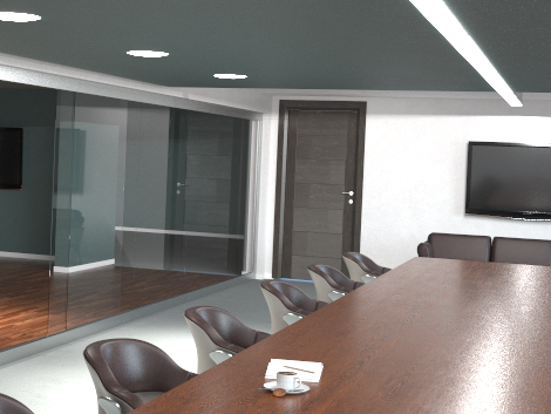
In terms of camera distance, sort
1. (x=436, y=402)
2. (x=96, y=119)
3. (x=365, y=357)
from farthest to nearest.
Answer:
(x=96, y=119), (x=365, y=357), (x=436, y=402)

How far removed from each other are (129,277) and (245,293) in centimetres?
248

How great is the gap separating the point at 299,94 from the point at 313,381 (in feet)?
28.8

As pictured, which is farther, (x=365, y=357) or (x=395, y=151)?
(x=395, y=151)

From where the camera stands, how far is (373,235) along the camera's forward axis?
12.2 meters

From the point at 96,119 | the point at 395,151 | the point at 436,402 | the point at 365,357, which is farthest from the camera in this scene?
the point at 395,151

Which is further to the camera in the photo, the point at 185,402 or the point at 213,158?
the point at 213,158

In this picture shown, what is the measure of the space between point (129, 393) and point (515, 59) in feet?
10.8

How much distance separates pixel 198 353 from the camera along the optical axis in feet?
14.8

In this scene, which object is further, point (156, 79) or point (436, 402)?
point (156, 79)

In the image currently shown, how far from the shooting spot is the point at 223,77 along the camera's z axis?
7.63 m

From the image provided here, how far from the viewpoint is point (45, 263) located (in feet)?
42.5

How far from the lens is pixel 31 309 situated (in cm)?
921

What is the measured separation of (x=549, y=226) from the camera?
1169cm

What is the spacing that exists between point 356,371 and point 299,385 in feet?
1.54

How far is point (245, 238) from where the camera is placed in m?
12.0

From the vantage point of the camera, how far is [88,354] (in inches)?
140

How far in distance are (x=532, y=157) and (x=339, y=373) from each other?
8400 mm

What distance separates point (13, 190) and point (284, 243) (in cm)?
371

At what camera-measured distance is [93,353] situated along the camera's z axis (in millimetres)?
3556

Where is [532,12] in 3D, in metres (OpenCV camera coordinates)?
(0.96, -0.74, 4.04)

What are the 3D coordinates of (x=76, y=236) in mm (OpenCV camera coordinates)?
(-1500, 224, 7763)

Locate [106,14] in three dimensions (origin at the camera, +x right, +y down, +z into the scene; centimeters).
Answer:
(-73, -83, 442)
